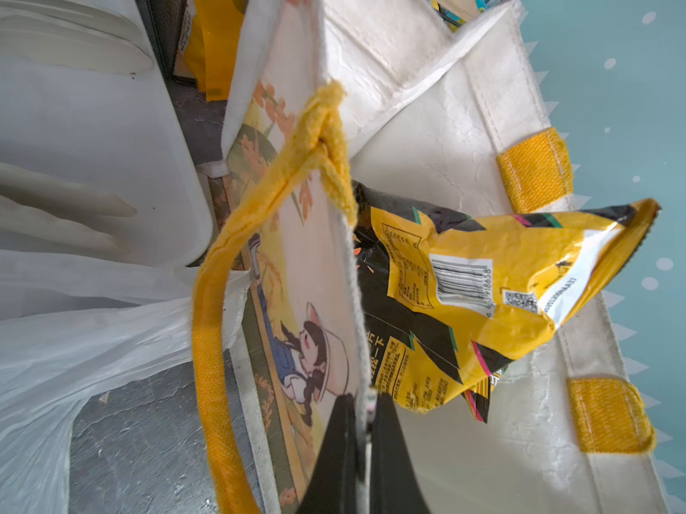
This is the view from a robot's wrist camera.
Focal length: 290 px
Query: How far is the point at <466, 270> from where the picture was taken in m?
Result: 0.134 m
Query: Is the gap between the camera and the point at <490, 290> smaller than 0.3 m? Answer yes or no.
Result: yes
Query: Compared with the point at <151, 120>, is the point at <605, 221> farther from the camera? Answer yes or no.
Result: no
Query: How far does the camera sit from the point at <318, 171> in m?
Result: 0.085 m
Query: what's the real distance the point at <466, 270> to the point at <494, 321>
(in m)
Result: 0.027 m
